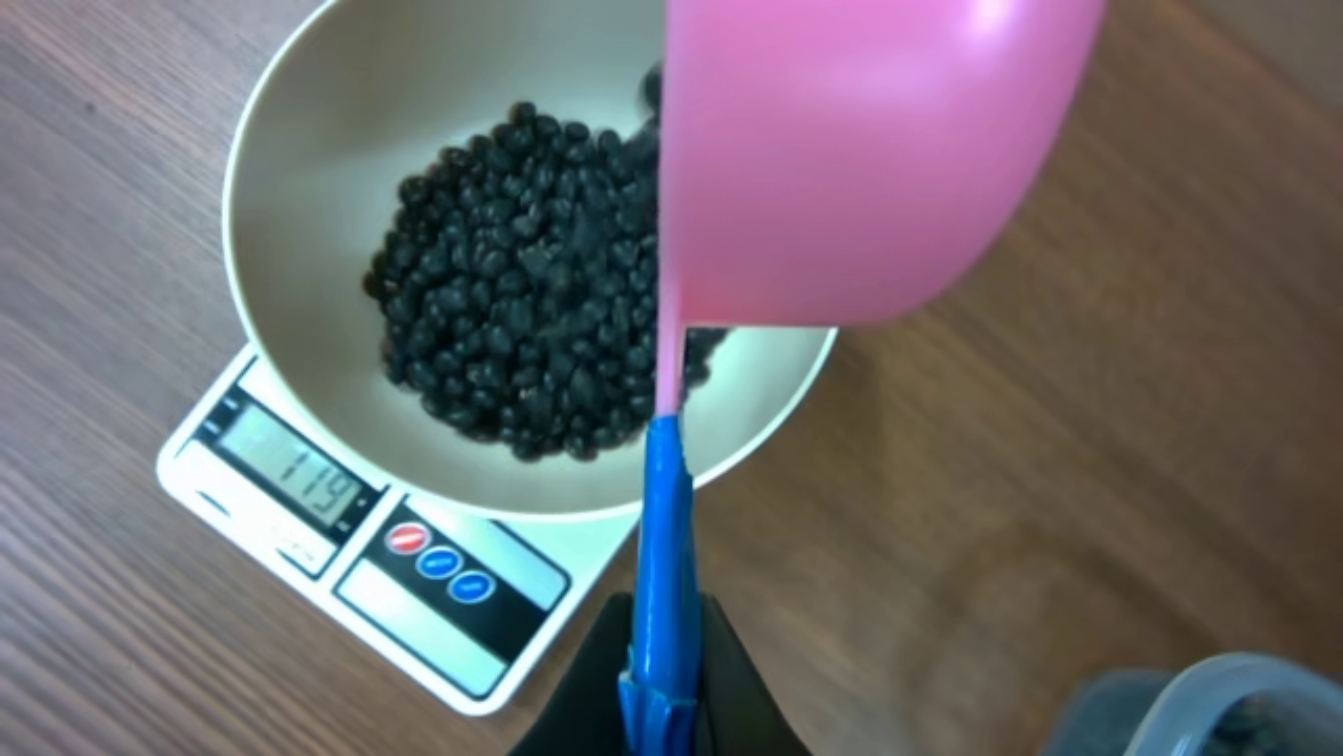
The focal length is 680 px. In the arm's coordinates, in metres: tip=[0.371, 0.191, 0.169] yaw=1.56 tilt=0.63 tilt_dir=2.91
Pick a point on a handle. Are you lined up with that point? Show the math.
Handle: pixel (659, 681)
Going straight down, the gripper lands at: (597, 550)
Offset right in the image ≈ -0.005 m (measured parallel to the ground, though from here the point appears right of the landing spot)
Offset up in the image ≈ 0.000 m
Image right, in the arm's axes = (cos(yaw), sin(yaw)) = (cos(1.56), sin(1.56)) = (0.011, 1.000)
Image up, in the arm's axes = (-sin(yaw), cos(yaw)) = (-1.000, 0.011)
Move = offset right × image right + offset up × image up = -0.005 × (0.011, 1.000) + 0.000 × (-1.000, 0.011) = (0.000, -0.005) m
Goal = tip + move = (0.371, 0.191) + (0.000, -0.005) = (0.371, 0.186) m
Distance to move = √(0.000² + (-0.005)²) = 0.005 m
Lined up (within 0.02 m)? 0.005 < 0.02, so yes
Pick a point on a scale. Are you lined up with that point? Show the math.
Scale: pixel (454, 586)
Going straight down, the gripper lands at: (597, 550)
Offset right in the image ≈ -0.051 m
Offset up in the image ≈ -0.013 m
Image right, in the arm's axes = (cos(yaw), sin(yaw)) = (cos(1.56), sin(1.56)) = (0.011, 1.000)
Image up, in the arm's axes = (-sin(yaw), cos(yaw)) = (-1.000, 0.011)
Move = offset right × image right + offset up × image up = -0.051 × (0.011, 1.000) + (-0.013) × (-1.000, 0.011) = (0.012, -0.051) m
Goal = tip + move = (0.371, 0.191) + (0.012, -0.051) = (0.383, 0.140) m
Distance to move = √(0.012² + (-0.051)²) = 0.052 m
Lined up (within 0.02 m)? 0.052 ≥ 0.02, so no
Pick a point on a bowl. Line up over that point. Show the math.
Bowl: pixel (399, 74)
Going straight down, the gripper lands at: (597, 550)
Offset right in the image ≈ -0.068 m
Offset up in the image ≈ 0.146 m
Image right, in the arm's axes = (cos(yaw), sin(yaw)) = (cos(1.56), sin(1.56)) = (0.011, 1.000)
Image up, in the arm's axes = (-sin(yaw), cos(yaw)) = (-1.000, 0.011)
Move = offset right × image right + offset up × image up = -0.068 × (0.011, 1.000) + 0.146 × (-1.000, 0.011) = (-0.147, -0.066) m
Goal = tip + move = (0.371, 0.191) + (-0.147, -0.066) = (0.224, 0.125) m
Distance to move = √((-0.147)² + (-0.066)²) = 0.161 m
Lined up before the move (within 0.02 m)? 0.161 ≥ 0.02, so no
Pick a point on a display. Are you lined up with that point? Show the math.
Display: pixel (296, 469)
Going straight down, the gripper lands at: (597, 550)
Offset right in the image ≈ -0.107 m
Offset up in the image ≈ 0.028 m
Image right, in the arm's axes = (cos(yaw), sin(yaw)) = (cos(1.56), sin(1.56)) = (0.011, 1.000)
Image up, in the arm's axes = (-sin(yaw), cos(yaw)) = (-1.000, 0.011)
Move = offset right × image right + offset up × image up = -0.107 × (0.011, 1.000) + 0.028 × (-1.000, 0.011) = (-0.029, -0.107) m
Goal = tip + move = (0.371, 0.191) + (-0.029, -0.107) = (0.342, 0.084) m
Distance to move = √((-0.029)² + (-0.107)²) = 0.111 m
Lined up (within 0.02 m)? 0.111 ≥ 0.02, so no
